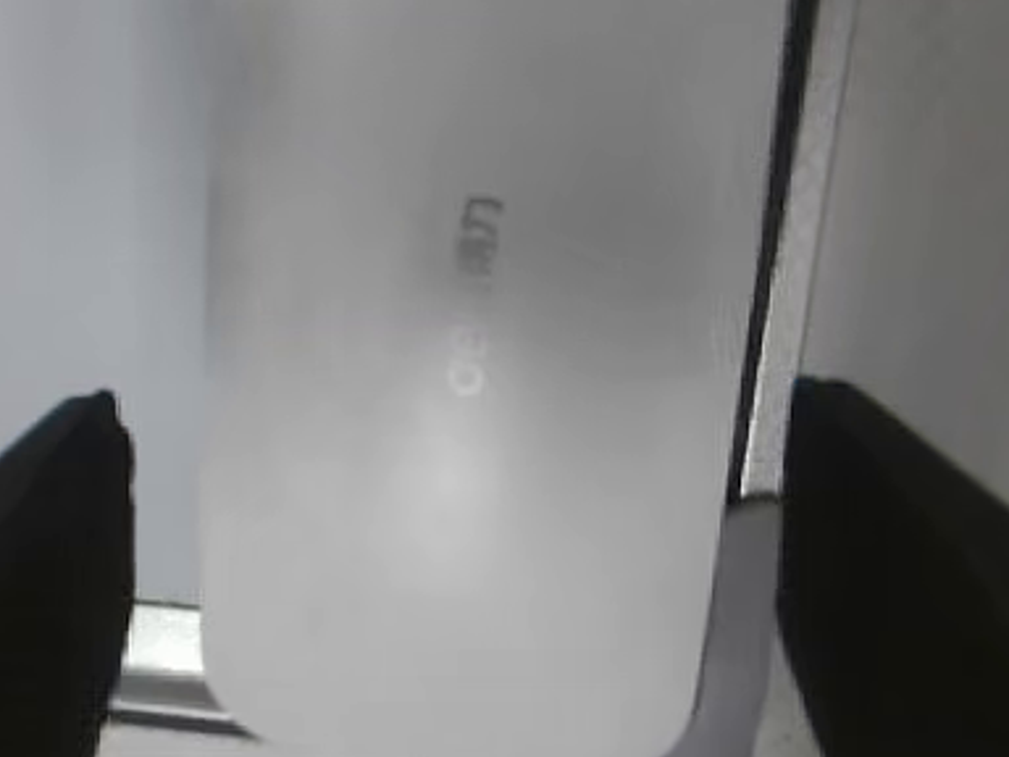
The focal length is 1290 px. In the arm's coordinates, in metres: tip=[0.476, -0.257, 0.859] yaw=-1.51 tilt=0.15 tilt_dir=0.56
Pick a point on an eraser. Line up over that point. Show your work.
Eraser: at (497, 203)
Going straight down, the gripper lands at: (464, 343)
Error right in the image ≈ 0.003 m
Error up in the image ≈ 0.017 m
Image right, in the arm's axes = (cos(yaw), sin(yaw)) = (cos(-1.51), sin(-1.51)) = (0.061, -0.998)
Image up, in the arm's axes = (-sin(yaw), cos(yaw)) = (0.998, 0.061)
Move = error right · image right + error up · image up = 0.003 · (0.061, -0.998) + 0.017 · (0.998, 0.061) = (0.017, -0.002) m
Goal = tip + move = (0.476, -0.257) + (0.017, -0.002) = (0.493, -0.259) m
Length of the move = √(0.017² + (-0.002)²) = 0.017 m
Lined up to begin with (within 0.02 m)? 0.017 < 0.02, so yes
